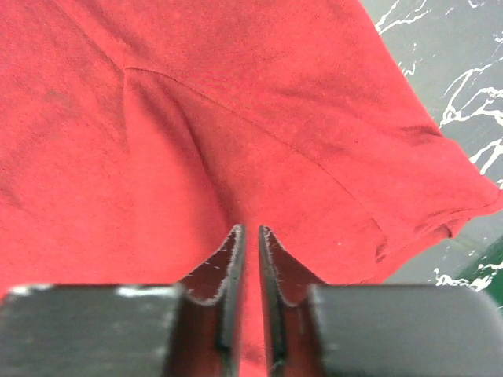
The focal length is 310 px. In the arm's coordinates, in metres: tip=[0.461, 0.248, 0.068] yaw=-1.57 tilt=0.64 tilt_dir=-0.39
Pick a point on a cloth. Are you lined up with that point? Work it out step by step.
Cloth: pixel (167, 122)
Going straight down, the gripper lands at: (229, 200)
Error right in the picture ≈ -0.034 m
Error up in the picture ≈ 0.050 m
Picture right, in the arm's axes = (cos(yaw), sin(yaw)) = (cos(-1.57), sin(-1.57)) = (0.001, -1.000)
Picture up, in the arm's axes = (-sin(yaw), cos(yaw)) = (1.000, 0.001)
Move = error right × picture right + error up × picture up = -0.034 × (0.001, -1.000) + 0.050 × (1.000, 0.001) = (0.050, 0.034) m
Target = tip + move = (0.461, 0.248) + (0.050, 0.034) = (0.511, 0.282) m
Distance to move = √(0.050² + 0.034²) = 0.060 m
Lined up (within 0.02 m)? 0.060 ≥ 0.02, so no
